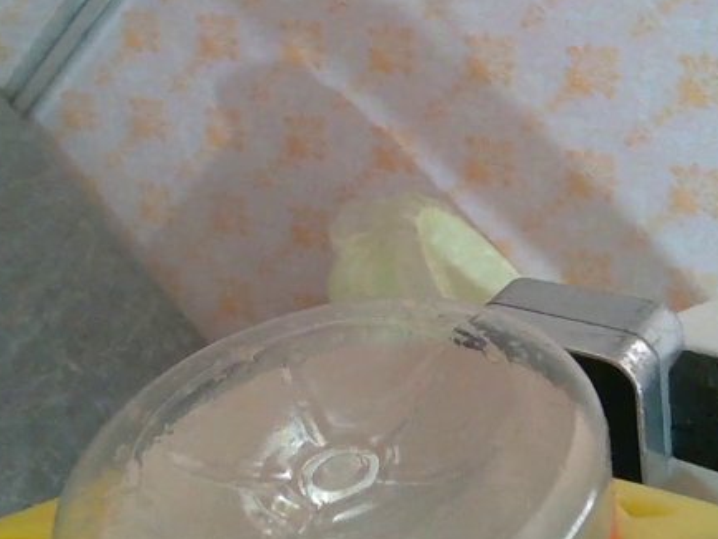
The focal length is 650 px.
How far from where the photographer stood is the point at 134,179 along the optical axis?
29.28 inches

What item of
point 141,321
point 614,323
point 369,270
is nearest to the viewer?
point 614,323

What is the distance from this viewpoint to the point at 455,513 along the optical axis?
6.2 centimetres

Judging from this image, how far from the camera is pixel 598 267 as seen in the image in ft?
2.001

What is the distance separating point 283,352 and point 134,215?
0.714 m

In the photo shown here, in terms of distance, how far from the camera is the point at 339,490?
0.221ft

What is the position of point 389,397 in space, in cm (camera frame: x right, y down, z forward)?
(0.4, 1.5, 7.9)

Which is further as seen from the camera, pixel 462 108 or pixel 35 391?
pixel 462 108

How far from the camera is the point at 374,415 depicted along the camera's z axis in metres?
0.077

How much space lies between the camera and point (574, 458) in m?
0.067

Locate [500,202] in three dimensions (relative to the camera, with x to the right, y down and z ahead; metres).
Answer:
(0.136, -0.064, 0.624)

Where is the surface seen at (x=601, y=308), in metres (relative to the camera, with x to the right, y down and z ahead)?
(0.052, 0.008, 0.139)

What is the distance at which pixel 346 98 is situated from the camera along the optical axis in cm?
64.9

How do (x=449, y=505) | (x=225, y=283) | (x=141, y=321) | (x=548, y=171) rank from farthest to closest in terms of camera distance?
(x=225, y=283), (x=141, y=321), (x=548, y=171), (x=449, y=505)

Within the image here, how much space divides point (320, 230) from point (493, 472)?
0.627 m

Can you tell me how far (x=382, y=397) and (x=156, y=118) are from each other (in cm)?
70.3

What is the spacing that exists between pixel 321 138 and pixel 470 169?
0.511ft

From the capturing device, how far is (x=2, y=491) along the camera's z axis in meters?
0.439

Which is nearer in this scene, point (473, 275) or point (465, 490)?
point (465, 490)

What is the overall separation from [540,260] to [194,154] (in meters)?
0.384

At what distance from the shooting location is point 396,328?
0.298 feet
